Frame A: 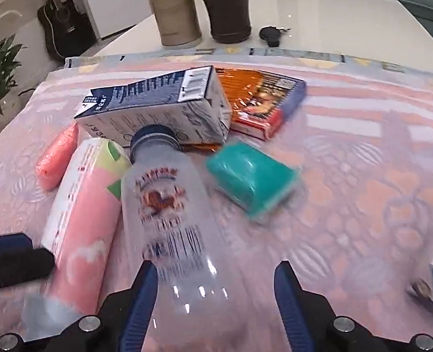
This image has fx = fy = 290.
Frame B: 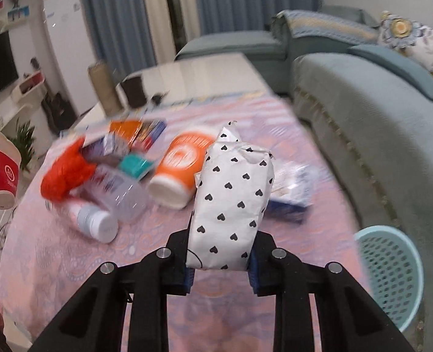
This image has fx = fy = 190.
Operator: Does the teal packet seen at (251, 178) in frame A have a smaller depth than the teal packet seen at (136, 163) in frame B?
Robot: yep
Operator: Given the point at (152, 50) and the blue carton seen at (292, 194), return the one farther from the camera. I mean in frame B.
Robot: the point at (152, 50)
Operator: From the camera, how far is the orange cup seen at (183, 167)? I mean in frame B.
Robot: about 0.222 meters
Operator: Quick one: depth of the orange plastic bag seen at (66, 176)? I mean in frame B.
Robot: about 0.191 meters
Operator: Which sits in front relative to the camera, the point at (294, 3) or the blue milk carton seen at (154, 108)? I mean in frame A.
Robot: the blue milk carton seen at (154, 108)
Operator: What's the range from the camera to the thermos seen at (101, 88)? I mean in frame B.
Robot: about 0.434 meters
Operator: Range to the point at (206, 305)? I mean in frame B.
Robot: about 0.151 meters
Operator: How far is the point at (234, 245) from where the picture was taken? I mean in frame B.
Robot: about 0.082 meters
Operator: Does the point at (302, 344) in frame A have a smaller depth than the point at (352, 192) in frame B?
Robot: yep
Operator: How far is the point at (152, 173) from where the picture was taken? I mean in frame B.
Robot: about 0.291 meters
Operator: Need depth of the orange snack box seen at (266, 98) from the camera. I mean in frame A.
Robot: about 0.259 meters
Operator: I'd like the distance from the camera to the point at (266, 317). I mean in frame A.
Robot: about 0.145 meters
